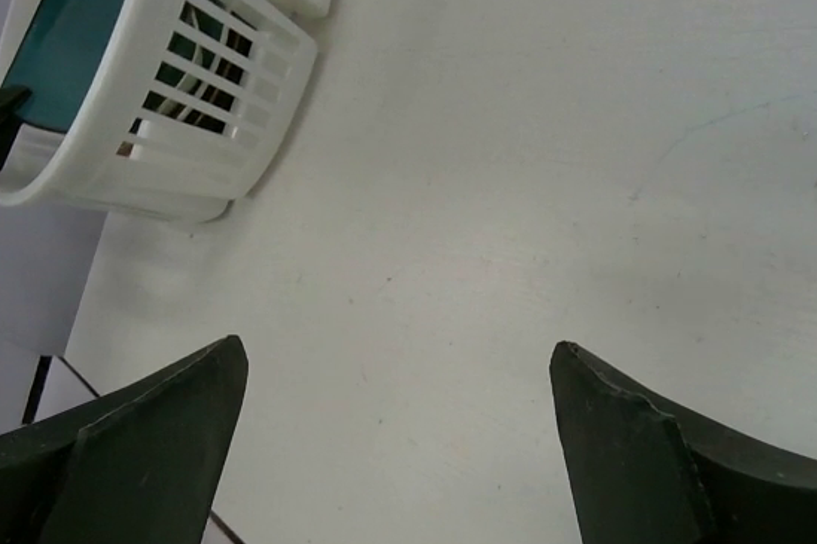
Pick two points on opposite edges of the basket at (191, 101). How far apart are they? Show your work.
Real span: about 15.4 cm
Opposite edges: (109, 40), (277, 147)
Span in pixels = sqrt((277 - 109)^2 + (147 - 40)^2) = 199 px
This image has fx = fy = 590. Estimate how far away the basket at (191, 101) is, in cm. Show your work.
Depth = focal length * real span / span in pixels = 590 * 15.4 / 199 = 45.7 cm
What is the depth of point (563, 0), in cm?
34.7
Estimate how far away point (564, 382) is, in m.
0.14
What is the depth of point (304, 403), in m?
0.43
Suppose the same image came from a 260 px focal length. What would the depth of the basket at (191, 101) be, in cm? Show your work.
Depth = focal length * real span / span in pixels = 260 * 15.4 / 199 = 20.1 cm
